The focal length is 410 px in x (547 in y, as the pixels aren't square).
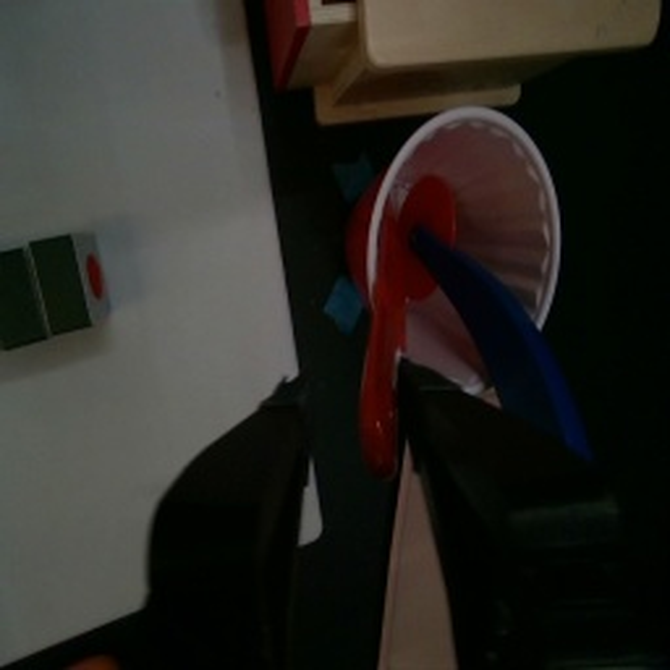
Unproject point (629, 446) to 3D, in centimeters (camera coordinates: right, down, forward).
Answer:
(27.6, 7.8, 38.3)

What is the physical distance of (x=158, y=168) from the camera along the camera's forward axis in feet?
0.81

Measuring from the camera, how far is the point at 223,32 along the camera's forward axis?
244mm

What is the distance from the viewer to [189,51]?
0.24 meters

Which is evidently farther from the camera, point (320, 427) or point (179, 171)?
point (320, 427)

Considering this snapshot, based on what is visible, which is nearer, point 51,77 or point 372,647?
point 51,77

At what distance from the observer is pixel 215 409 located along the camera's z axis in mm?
280

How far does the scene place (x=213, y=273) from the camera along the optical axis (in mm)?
265

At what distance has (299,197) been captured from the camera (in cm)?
27.0

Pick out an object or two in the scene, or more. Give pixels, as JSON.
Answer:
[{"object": "blue knife", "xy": [503, 354]}, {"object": "red knife", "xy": [388, 338]}]

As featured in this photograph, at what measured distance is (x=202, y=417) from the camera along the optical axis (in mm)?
278

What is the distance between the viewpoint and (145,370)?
264 millimetres

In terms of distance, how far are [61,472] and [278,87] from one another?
0.749 feet

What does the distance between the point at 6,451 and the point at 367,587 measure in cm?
26.2

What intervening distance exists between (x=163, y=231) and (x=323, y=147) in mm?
109

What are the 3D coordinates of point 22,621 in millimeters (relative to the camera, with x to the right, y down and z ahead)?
(-208, 141, 268)

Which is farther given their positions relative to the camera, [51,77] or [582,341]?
[582,341]

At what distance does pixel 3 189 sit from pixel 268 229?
14.8cm
